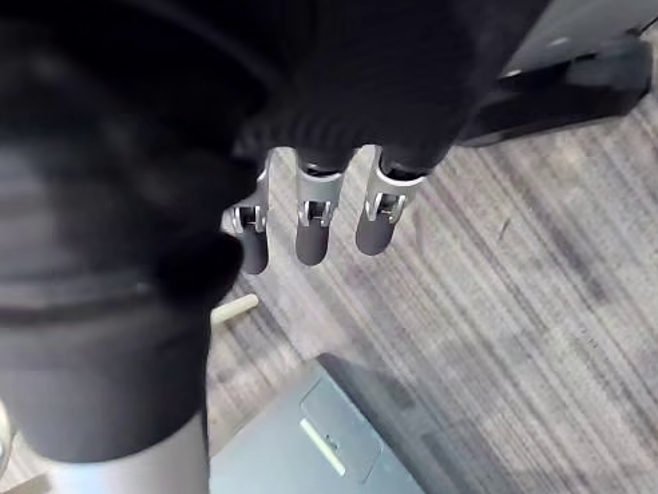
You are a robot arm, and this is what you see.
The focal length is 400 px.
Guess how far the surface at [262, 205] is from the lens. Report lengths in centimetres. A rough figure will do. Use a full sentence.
In camera coordinates, the surface at [262, 205] has a depth of 14 centimetres.
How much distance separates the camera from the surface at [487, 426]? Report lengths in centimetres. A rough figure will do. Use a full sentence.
Along the camera's viewing axis, the surface at [487, 426] is 59 centimetres out.
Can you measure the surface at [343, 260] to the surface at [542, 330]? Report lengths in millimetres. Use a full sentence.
distance from the surface at [343, 260] to the surface at [542, 330] is roughly 279 millimetres
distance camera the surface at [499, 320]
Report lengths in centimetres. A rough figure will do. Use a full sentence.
The camera is separated from the surface at [499, 320] by 55 centimetres.
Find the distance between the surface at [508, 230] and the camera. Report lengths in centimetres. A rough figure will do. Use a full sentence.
The surface at [508, 230] appears at a camera distance of 52 centimetres.
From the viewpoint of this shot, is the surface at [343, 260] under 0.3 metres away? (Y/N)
N
